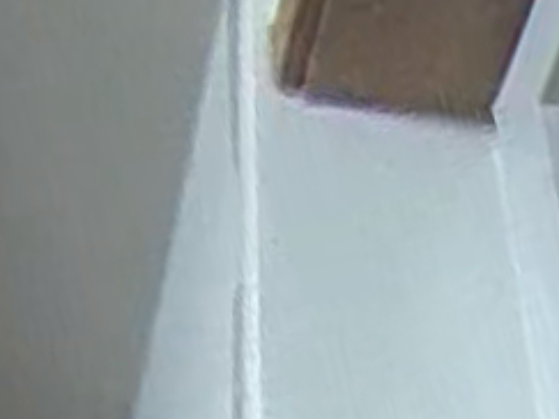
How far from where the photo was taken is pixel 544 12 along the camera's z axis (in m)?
0.74

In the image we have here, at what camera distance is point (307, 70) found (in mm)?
924

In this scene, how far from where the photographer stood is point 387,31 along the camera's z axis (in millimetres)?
883

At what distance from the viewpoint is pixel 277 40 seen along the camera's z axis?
0.92 meters

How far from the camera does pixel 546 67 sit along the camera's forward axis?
0.77m

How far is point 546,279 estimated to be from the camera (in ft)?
3.35

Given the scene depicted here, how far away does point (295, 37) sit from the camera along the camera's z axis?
909 mm
